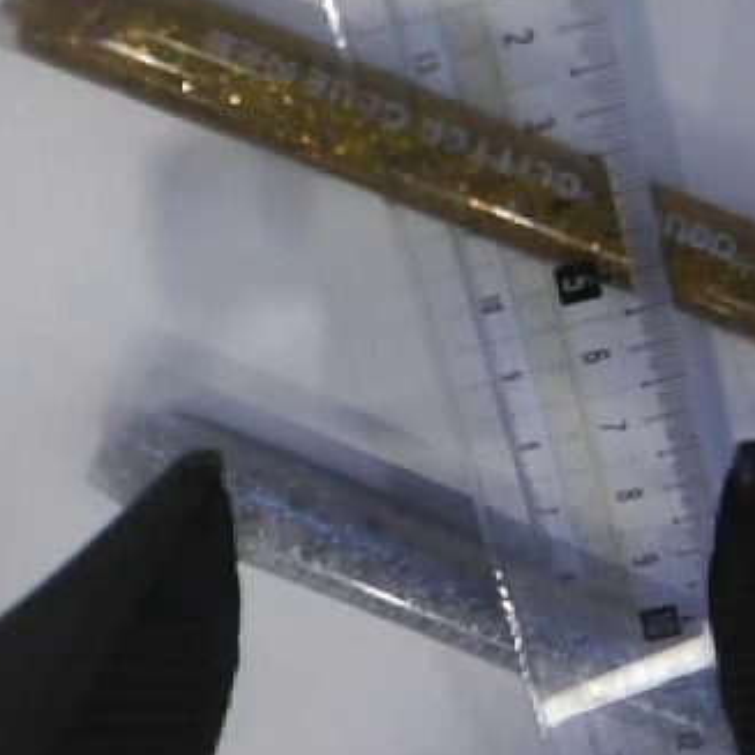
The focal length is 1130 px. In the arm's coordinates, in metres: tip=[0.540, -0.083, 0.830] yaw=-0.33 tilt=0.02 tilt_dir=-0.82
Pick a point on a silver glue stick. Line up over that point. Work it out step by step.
Silver glue stick: pixel (365, 539)
Going straight down, the gripper lands at: (463, 320)
Error right in the picture ≈ -0.014 m
Error up in the picture ≈ -0.028 m
Picture right, in the arm's axes = (cos(yaw), sin(yaw)) = (cos(-0.33), sin(-0.33)) = (0.946, -0.324)
Picture up, in the arm's axes = (-sin(yaw), cos(yaw)) = (0.324, 0.946)
Move = error right · picture right + error up · picture up = -0.014 · (0.946, -0.324) + (-0.028) · (0.324, 0.946) = (-0.022, -0.022) m
Target = tip + move = (0.540, -0.083) + (-0.022, -0.022) = (0.518, -0.105) m
Length of the move = √((-0.022)² + (-0.022)²) = 0.031 m
Already lined up (within 0.02 m)? 0.031 ≥ 0.02, so no
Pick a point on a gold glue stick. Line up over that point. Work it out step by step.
Gold glue stick: pixel (435, 172)
Going straight down, the gripper lands at: (463, 320)
Error right in the picture ≈ -0.004 m
Error up in the picture ≈ 0.025 m
Picture right, in the arm's axes = (cos(yaw), sin(yaw)) = (cos(-0.33), sin(-0.33)) = (0.946, -0.324)
Picture up, in the arm's axes = (-sin(yaw), cos(yaw)) = (0.324, 0.946)
Move = error right · picture right + error up · picture up = -0.004 · (0.946, -0.324) + 0.025 · (0.324, 0.946) = (0.004, 0.025) m
Target = tip + move = (0.540, -0.083) + (0.004, 0.025) = (0.544, -0.058) m
Length of the move = √(0.004² + 0.025²) = 0.025 m
Already lined up (within 0.02 m)? 0.025 ≥ 0.02, so no
